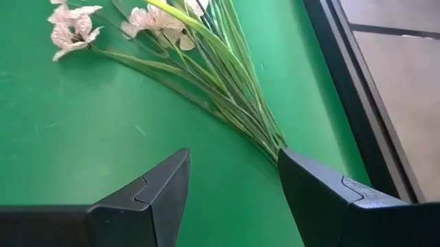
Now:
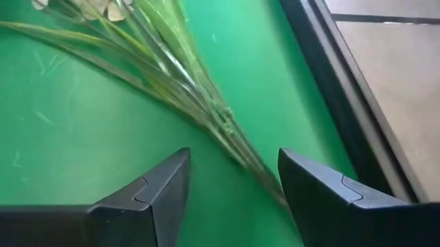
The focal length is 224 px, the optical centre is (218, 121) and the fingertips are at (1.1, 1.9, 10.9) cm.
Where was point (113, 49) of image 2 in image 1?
[186, 78]
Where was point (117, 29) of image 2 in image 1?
[189, 61]
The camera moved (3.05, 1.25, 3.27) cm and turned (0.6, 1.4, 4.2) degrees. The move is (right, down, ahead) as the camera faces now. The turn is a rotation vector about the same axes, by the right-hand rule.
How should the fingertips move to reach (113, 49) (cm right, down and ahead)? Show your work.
Same point in image 1: (186, 78)
Lens distortion: small
Corrected for the turn = (186, 78) rotated by (-0.6, -1.4, -4.2) degrees = (177, 83)
Parallax in x = 177 − 113 = 64 px
Pixels from centre = 177 − 218 = -41 px
Depth = (focal length × move right − pixels from centre × move ahead) ÷ parallax = (224 × 3.05 − (-41) × 3.27) ÷ 64 = (683.2 − (-134.07)) ÷ 64 = 817.27 ÷ 64 = 12.8 cm
Right of the camera = (x − centre x) × depth ÷ focal length = (113 − 218) × 12.8 ÷ 224 = -6.0 cm
Down from the camera = (y − centre y) × depth ÷ focal length = (49 − 121) × 12.8 ÷ 224 = -4.1 cm
Offset = (right, down, depth) − fingertips = (-6.0, -4.1, 12.8) − (1.1, 1.9, 10.9) = (-7.1, -6.0, 1.9) cm
Between the fingers? no
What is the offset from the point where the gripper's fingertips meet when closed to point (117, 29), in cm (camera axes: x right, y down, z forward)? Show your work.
Same point in image 1: (189, 61)
Lens distortion: small
Corrected for the turn = (189, 61) rotated by (-0.6, -1.4, -4.2) degrees = (179, 66)
Parallax in x = 179 − 117 = 62 px
Pixels from centre = 179 − 218 = -39 px
Depth = (focal length × move right − pixels from centre × move ahead) ÷ parallax = (224 × 3.05 − (-39) × 3.27) ÷ 62 = (683.2 − (-127.53)) ÷ 62 = 810.73 ÷ 62 = 13.1 cm
Right of the camera ≈ -6.0 cm
Down from the camera ≈ -5.5 cm
Offset = (right, down, depth) − fingertips = (-6.0, -5.5, 13.1) − (1.1, 1.9, 10.9) = (-7.1, -7.4, 2.2) cm
Between the fingers? no
